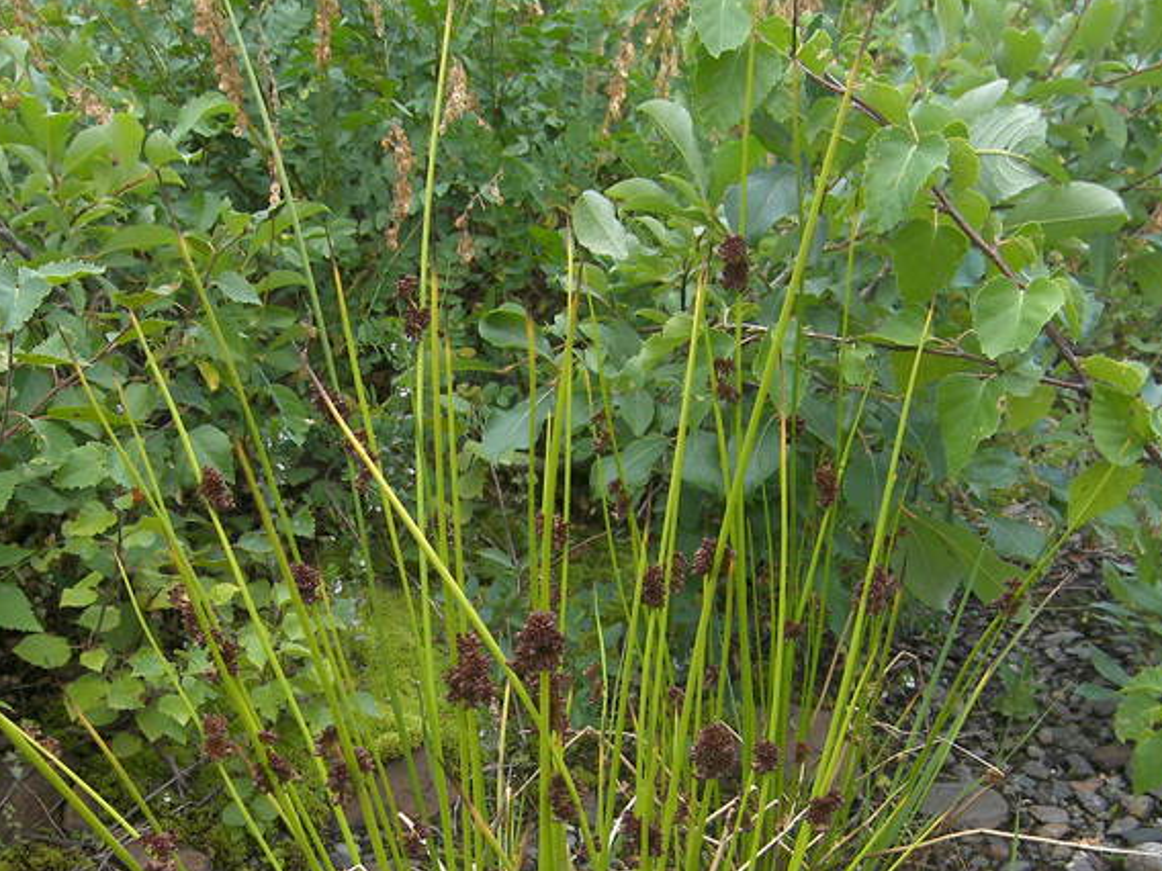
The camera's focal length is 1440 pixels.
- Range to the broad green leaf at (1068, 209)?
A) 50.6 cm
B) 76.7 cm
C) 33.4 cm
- B) 76.7 cm
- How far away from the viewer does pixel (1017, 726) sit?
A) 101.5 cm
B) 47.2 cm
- A) 101.5 cm
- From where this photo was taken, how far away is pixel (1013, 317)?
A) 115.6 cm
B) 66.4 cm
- B) 66.4 cm
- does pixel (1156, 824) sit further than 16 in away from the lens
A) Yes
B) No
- A) Yes
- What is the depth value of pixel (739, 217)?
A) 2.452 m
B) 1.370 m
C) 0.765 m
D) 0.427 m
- C) 0.765 m
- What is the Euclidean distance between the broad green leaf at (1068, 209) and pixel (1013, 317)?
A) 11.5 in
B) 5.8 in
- B) 5.8 in
